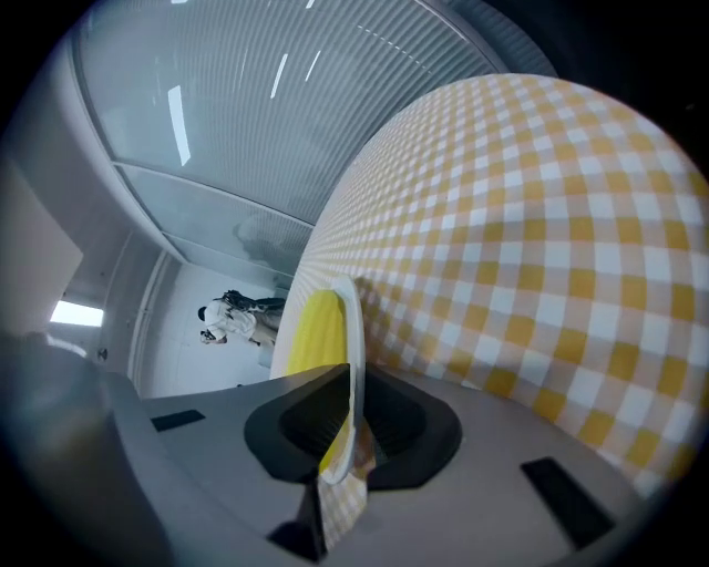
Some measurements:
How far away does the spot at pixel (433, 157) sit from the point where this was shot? Roughly 12.0 centimetres
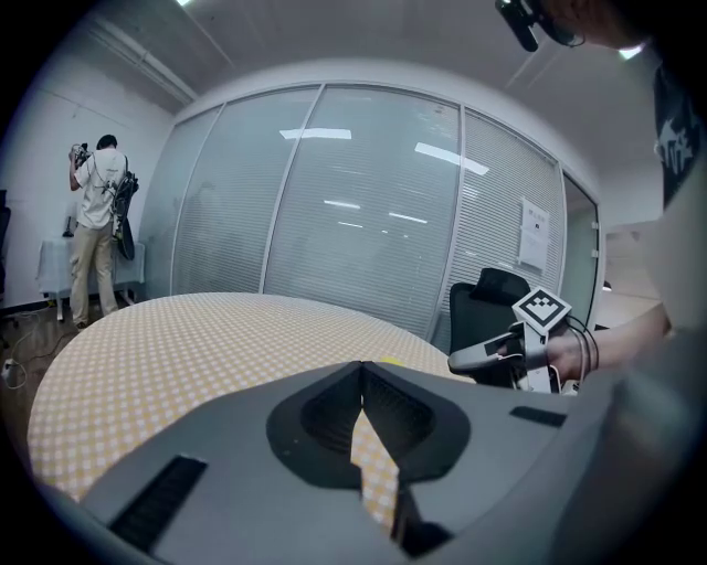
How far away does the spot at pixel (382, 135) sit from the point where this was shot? Roughly 86.8 centimetres
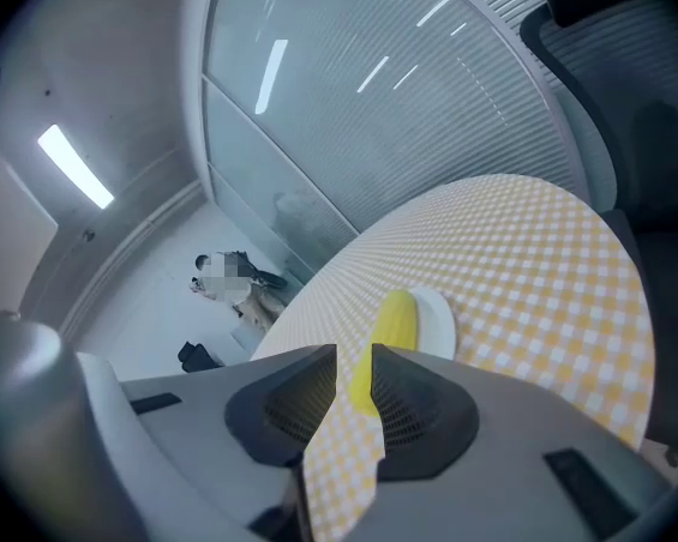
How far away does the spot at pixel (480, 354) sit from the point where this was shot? Roughly 12.7 centimetres
